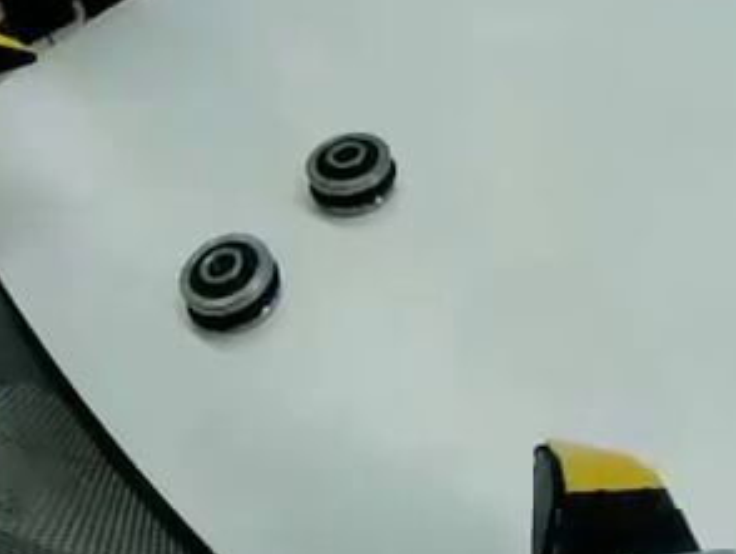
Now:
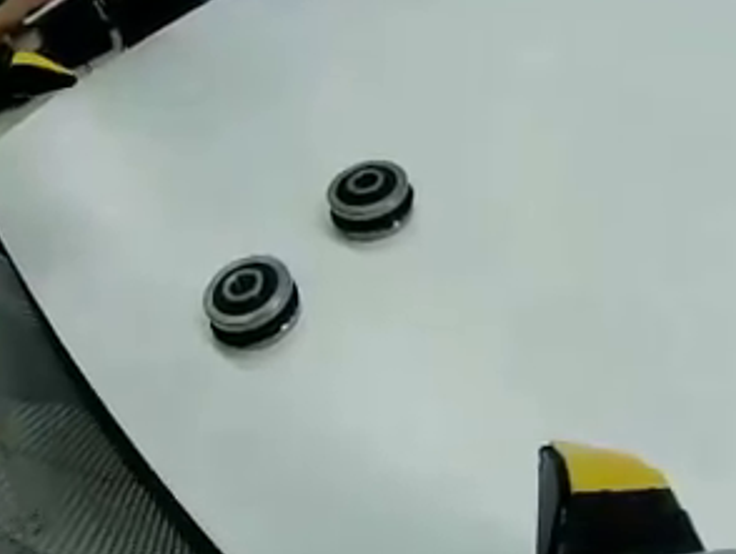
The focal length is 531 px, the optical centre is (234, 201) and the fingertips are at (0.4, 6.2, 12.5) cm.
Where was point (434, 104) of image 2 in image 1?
[412, 74]
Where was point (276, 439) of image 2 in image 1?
[260, 426]
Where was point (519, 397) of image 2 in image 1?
[507, 377]
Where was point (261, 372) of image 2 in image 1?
[242, 355]
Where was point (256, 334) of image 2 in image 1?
[236, 318]
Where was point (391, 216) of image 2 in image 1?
[373, 192]
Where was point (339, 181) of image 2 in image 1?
[318, 154]
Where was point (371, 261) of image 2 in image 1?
[353, 238]
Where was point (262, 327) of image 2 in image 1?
[242, 310]
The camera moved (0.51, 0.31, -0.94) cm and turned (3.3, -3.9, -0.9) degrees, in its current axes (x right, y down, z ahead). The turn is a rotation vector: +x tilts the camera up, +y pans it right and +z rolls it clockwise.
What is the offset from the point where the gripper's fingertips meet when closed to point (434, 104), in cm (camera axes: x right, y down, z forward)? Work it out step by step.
Same point in image 1: (412, 74)
Lens distortion: too large to triangulate
Depth: about 32.7 cm
Right of the camera: about 13.1 cm
Down from the camera: about -6.4 cm
Offset = (right, down, depth) - fingertips = (13.1, -6.4, 32.7) - (0.4, 6.2, 12.5) = (12.7, -12.6, 20.2) cm
Would the fingertips close on that exact spot? no
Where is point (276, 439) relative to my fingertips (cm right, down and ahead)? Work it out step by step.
Same point in image 1: (260, 426)
Lens distortion: too large to triangulate
Depth: about 19.0 cm
Right of the camera: about 1.6 cm
Down from the camera: about 9.2 cm
Offset = (right, down, depth) - fingertips = (1.6, 9.2, 19.0) - (0.4, 6.2, 12.5) = (1.2, 3.0, 6.5) cm
Would the fingertips close on that exact spot? no
